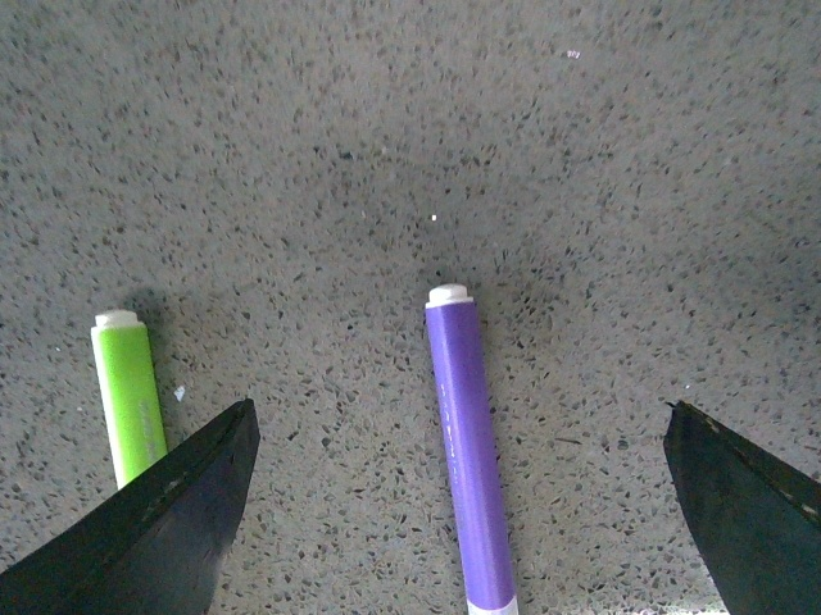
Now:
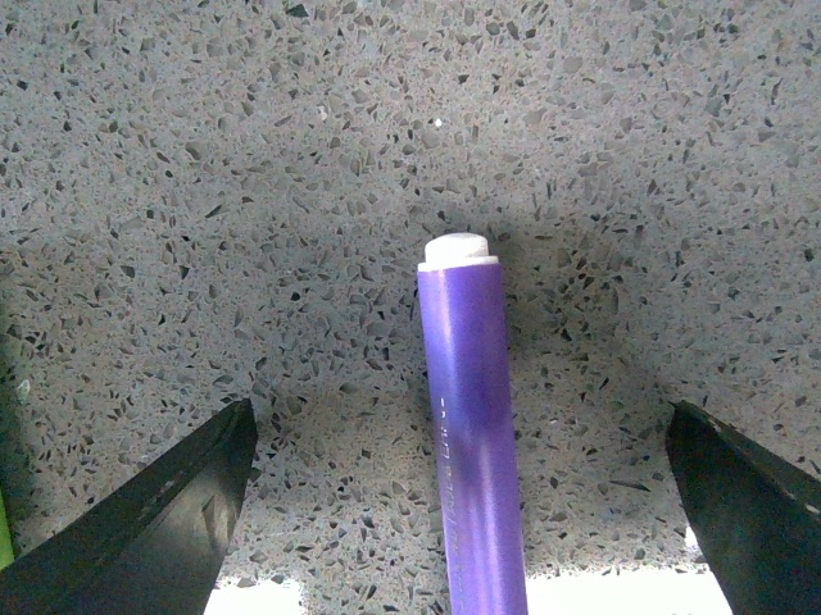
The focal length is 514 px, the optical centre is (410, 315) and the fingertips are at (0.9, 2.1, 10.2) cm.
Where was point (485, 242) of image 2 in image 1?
[465, 289]
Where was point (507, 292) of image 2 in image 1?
[481, 319]
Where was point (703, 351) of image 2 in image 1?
[608, 352]
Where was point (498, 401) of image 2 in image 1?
[478, 385]
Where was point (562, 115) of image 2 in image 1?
[509, 210]
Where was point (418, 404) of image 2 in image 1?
[429, 392]
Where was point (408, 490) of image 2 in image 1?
[425, 448]
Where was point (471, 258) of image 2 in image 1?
[456, 298]
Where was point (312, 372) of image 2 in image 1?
[361, 374]
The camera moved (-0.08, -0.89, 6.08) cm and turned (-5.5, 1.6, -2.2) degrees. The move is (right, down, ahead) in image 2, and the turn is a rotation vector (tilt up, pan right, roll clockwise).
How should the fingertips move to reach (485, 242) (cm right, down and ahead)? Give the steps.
Match in image 1: (465, 289)
Lens distortion: small
Without the rotation = (465, 289) rotated by (5.5, -1.6, 2.2) degrees = (453, 241)
Parallax in x = 453 - 485 = -32 px
Pixels from centre = 453 - 410 = 43 px
Depth = (focal length × move right - pixels from centre × move ahead) / parallax = (514 × (-0.08) - 43 × 6.08) / (-32) = (-41.12 - 261.44) / (-32) = -302.56 / (-32) = 9.5 cm
Right of the camera = (x - centre x) × depth / focal length = (485 - 410) × 9.5 / 514 = 1.4 cm
Down from the camera = (y - centre y) × depth / focal length = (242 - 315) × 9.5 / 514 = -1.3 cm
Offset = (right, down, depth) - fingertips = (1.4, -1.3, 9.5) - (0.9, 2.1, 10.2) = (0.5, -3.4, -0.7) cm
If I closed now, would that point be between the fingertips? no
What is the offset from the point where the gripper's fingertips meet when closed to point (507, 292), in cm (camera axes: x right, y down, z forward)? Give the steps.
Match in image 1: (481, 319)
Lens distortion: small
Without the rotation = (481, 319) rotated by (5.5, -1.6, 2.2) degrees = (467, 272)
Parallax in x = 467 - 507 = -40 px
Pixels from centre = 467 - 410 = 57 px
Depth = (focal length × move right - pixels from centre × move ahead) / parallax = (514 × (-0.08) - 57 × 6.08) / (-40) = (-41.12 - 346.56) / (-40) = -387.68 / (-40) = 9.7 cm
Right of the camera = (x - centre x) × depth / focal length = (507 - 410) × 9.7 / 514 = 1.8 cm
Down from the camera = (y - centre y) × depth / focal length = (292 - 315) × 9.7 / 514 = -0.4 cm
Offset = (right, down, depth) - fingertips = (1.8, -0.4, 9.7) - (0.9, 2.1, 10.2) = (0.9, -2.5, -0.5) cm
If I closed now, would that point be between the fingertips? no
